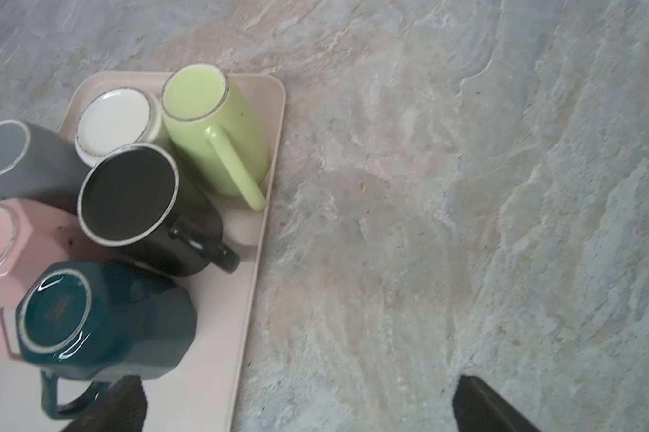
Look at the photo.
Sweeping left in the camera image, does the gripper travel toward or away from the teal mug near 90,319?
toward
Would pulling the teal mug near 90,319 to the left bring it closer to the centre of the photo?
no
